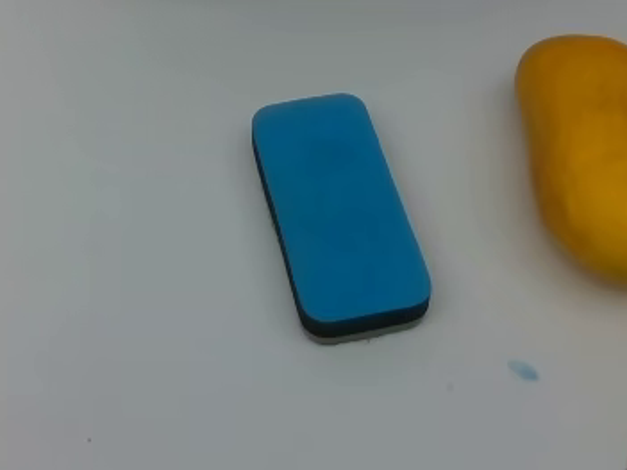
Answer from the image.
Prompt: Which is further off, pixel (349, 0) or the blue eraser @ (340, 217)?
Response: Pixel (349, 0).

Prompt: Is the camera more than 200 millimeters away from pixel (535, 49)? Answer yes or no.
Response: Yes.

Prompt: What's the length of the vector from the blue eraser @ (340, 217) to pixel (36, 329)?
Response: 12.3 centimeters.

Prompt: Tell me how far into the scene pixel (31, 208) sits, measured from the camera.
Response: 43.8 centimeters.

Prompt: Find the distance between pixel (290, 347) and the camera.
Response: 40.4 centimeters.

